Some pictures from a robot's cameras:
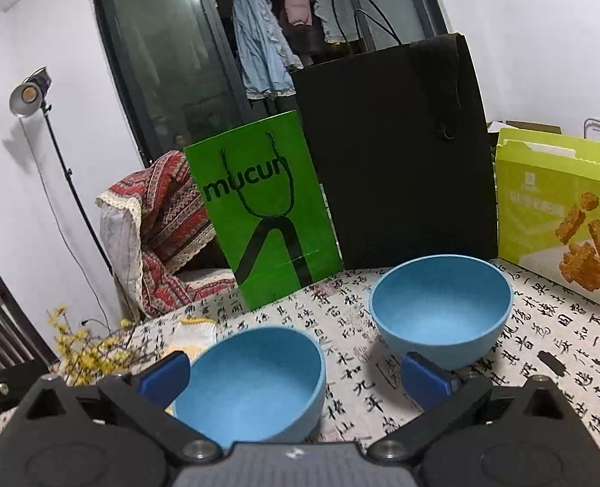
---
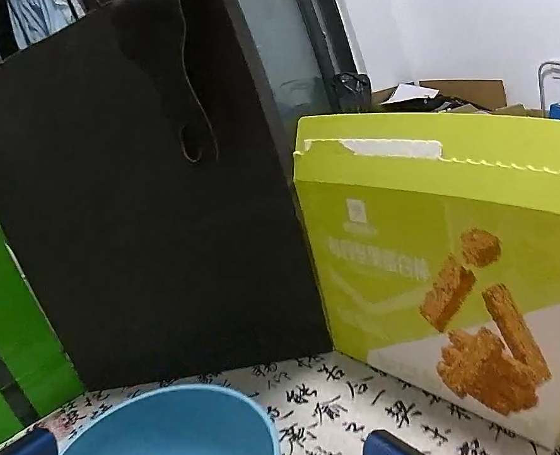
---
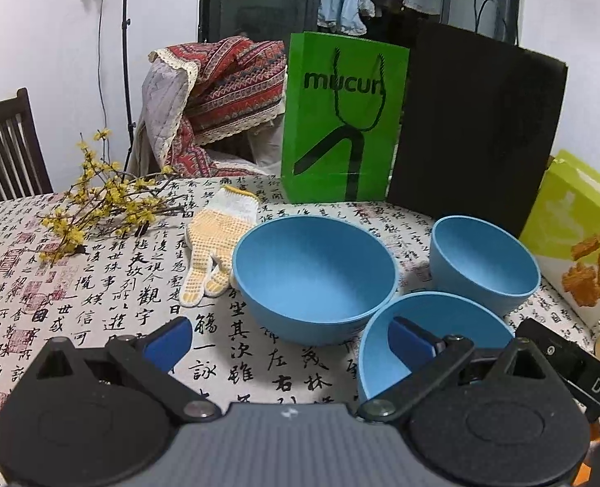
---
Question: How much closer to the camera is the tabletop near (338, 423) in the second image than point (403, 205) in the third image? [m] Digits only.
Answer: 0.208

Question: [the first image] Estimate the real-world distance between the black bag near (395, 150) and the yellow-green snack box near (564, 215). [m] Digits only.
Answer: 0.245

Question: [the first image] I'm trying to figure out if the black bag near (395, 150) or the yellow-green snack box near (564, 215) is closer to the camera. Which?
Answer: yellow-green snack box

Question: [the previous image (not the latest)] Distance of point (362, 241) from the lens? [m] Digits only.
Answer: 0.315

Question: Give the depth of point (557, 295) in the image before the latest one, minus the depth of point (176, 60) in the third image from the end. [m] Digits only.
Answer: -1.412

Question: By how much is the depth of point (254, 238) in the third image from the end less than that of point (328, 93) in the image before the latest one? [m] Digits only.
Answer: 2.023

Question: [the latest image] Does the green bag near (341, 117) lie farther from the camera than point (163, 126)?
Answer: No

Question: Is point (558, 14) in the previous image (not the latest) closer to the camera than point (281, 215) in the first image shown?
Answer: No

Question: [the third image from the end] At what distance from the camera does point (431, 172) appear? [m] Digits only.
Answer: 0.418

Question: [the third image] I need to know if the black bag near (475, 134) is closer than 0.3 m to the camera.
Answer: No

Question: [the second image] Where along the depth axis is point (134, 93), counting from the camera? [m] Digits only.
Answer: 0.323

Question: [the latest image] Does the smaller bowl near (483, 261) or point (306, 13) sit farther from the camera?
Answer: point (306, 13)

